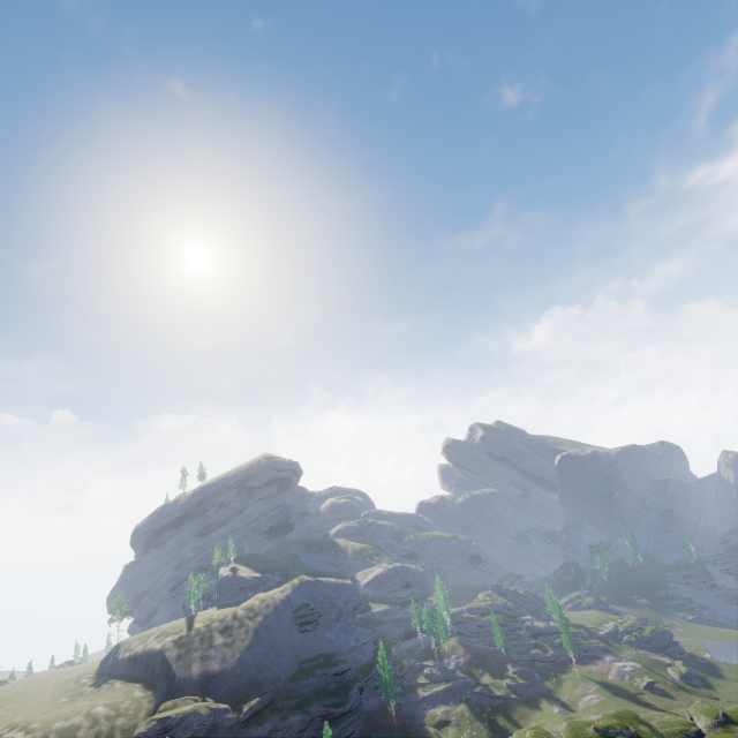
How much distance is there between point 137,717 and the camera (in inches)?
2741

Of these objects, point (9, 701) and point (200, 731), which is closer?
point (200, 731)

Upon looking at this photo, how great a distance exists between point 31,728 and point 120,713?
1380 cm

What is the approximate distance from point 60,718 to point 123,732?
41.0ft

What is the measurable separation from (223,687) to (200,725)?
1067 centimetres

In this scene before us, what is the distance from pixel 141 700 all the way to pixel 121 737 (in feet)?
24.9

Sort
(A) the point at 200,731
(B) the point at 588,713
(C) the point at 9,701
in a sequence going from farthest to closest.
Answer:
(C) the point at 9,701 > (B) the point at 588,713 > (A) the point at 200,731

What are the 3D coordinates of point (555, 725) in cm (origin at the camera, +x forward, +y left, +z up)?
(7162, -3615, -6927)

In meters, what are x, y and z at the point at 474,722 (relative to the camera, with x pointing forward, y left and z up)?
(78.56, -22.46, -75.25)

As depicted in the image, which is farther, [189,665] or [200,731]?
[189,665]

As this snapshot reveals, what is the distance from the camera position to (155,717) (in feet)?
218

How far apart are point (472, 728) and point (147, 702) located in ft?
218

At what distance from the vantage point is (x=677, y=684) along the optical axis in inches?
3142

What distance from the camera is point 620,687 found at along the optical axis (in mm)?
78812

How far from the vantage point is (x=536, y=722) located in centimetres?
7525

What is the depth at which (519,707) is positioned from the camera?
79.7 meters

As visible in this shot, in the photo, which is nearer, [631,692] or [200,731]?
[200,731]

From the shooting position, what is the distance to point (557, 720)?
241 feet

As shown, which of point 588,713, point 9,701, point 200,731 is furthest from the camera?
point 9,701

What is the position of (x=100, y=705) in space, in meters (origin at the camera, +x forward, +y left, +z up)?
(70.94, 51.54, -64.62)

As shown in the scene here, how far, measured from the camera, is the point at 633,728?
42.0 metres

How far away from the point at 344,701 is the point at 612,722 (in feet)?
190

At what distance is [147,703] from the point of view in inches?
2862
